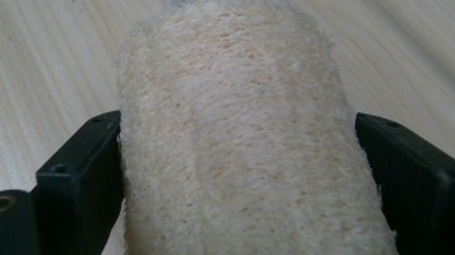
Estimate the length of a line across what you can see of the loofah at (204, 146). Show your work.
True span ≈ 5.4 cm
Edges: (123, 150), (354, 140)
Span in pixels = √((354 - 123)² + (150 - 140)²) = 231 px
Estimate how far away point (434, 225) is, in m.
0.066
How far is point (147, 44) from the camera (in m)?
0.081
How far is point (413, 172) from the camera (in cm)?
7.1
